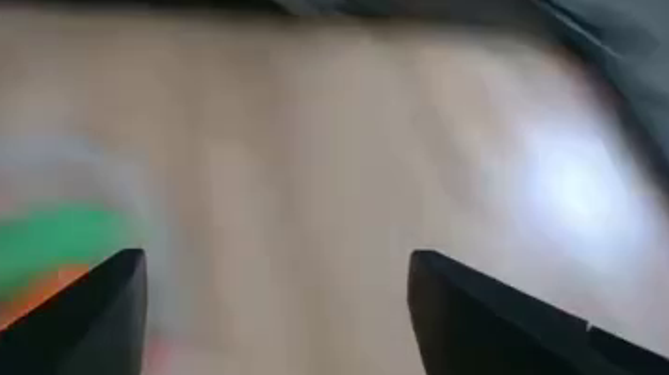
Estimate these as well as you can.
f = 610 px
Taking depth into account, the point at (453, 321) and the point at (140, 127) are 35.1cm apart.
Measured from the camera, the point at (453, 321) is 9.5cm away.
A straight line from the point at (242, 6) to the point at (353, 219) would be 20.7cm long.
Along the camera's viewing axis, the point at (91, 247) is 30.4cm out.
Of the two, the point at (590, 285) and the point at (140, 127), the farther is the point at (590, 285).
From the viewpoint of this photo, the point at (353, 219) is 42.8cm away.
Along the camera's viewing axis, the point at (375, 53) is 53.6cm out.
